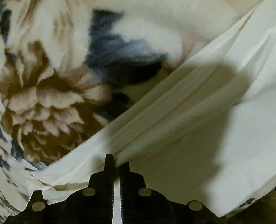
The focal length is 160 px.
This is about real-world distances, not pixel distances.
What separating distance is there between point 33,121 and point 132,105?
4.34 inches

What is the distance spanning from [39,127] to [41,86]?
0.049 m

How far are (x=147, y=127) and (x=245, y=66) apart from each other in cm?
8.0

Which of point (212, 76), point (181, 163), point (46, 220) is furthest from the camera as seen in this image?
point (181, 163)

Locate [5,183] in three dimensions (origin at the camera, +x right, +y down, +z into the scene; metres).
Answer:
(-0.285, 0.156, 0.242)

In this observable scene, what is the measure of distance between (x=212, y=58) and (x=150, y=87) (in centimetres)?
4.8

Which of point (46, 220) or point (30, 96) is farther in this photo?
point (30, 96)

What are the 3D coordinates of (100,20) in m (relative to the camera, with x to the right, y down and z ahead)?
(-0.025, -0.066, 0.101)

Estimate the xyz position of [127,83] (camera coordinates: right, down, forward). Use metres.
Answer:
(-0.008, -0.021, 0.118)

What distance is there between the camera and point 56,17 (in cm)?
10.3

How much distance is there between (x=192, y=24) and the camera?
0.311 feet

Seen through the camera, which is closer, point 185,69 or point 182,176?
point 185,69

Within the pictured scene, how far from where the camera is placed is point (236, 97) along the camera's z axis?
93 millimetres

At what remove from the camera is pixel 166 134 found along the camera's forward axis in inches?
4.19

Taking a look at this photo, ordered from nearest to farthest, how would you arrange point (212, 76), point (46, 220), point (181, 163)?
point (46, 220), point (212, 76), point (181, 163)

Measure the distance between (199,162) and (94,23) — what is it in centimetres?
13.2

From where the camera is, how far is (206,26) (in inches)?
3.68

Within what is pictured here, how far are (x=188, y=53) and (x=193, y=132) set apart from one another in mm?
55

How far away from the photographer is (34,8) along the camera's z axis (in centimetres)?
10.0

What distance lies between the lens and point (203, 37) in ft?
0.317

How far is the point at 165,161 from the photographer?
123 millimetres

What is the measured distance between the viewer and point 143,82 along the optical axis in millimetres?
116

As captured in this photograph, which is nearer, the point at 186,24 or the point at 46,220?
the point at 46,220
